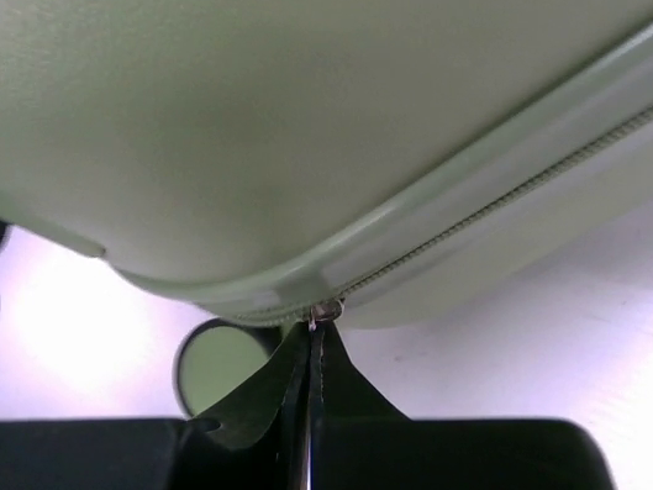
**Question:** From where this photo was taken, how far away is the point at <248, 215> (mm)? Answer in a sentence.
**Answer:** It's roughly 106 mm from the lens.

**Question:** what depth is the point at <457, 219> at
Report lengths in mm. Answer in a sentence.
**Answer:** I'd say 107 mm.

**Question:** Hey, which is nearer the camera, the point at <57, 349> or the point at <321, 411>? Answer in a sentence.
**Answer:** The point at <321, 411> is closer to the camera.

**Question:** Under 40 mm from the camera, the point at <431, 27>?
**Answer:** no

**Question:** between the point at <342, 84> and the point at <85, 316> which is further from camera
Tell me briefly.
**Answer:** The point at <85, 316>, I'd say.

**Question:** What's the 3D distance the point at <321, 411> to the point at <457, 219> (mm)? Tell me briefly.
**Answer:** 53 mm or so.

